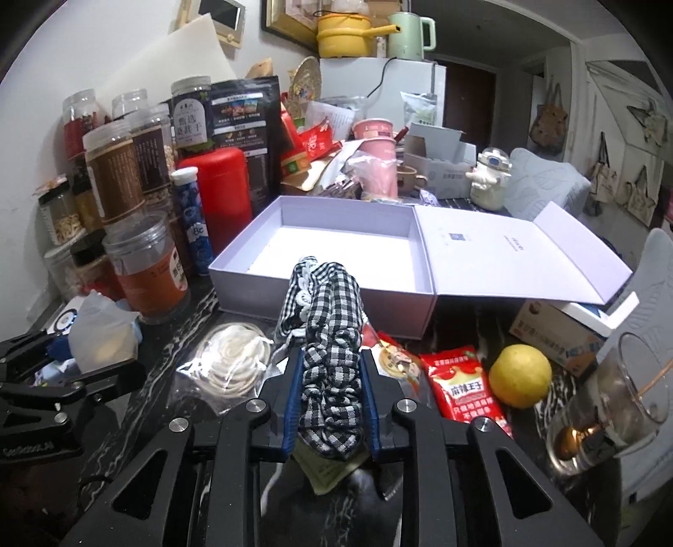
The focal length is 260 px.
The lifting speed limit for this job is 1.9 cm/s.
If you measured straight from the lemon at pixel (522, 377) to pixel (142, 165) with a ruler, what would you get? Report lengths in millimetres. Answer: 424 mm
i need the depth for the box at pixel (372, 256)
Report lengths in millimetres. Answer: 364 mm
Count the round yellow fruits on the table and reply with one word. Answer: One
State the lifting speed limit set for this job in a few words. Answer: 1.9 cm/s
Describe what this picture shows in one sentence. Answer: A black gripper holds a bunched checked fabric item over a cluttered dark table with an open pale box, stacked jars, snack packets and a yellow fruit.
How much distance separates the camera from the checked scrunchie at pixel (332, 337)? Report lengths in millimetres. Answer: 116 mm
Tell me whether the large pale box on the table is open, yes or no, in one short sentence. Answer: Yes, the large pale box is open.
